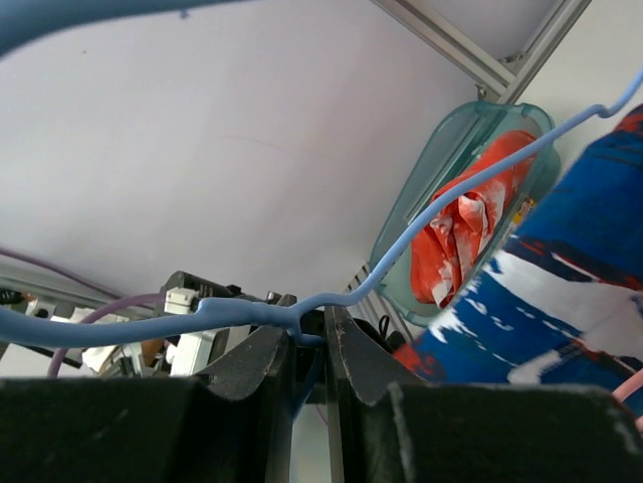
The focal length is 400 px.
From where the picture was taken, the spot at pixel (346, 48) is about 64 centimeters away.
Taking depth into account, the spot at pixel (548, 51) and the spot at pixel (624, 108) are 20 centimeters apart.
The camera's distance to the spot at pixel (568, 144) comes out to 58 centimeters.
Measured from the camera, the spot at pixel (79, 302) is 79 centimeters away.
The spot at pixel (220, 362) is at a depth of 8 centimeters.
